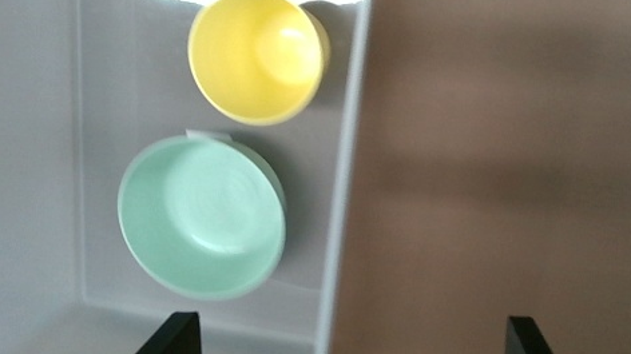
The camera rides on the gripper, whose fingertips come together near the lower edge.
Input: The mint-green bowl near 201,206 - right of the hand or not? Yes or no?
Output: No.
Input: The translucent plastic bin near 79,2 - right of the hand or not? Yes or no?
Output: No.
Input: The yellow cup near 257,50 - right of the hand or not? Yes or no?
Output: No.
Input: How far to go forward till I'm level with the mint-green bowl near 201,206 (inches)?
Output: About 9.7 in.
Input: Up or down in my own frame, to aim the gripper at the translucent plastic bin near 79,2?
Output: Up.
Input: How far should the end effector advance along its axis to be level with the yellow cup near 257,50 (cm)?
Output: About 20.2 cm.
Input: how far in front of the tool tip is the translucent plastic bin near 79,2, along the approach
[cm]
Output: About 22.7 cm.
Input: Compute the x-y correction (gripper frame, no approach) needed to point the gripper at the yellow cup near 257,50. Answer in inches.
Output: Left by 3.1 in / up by 4.4 in.
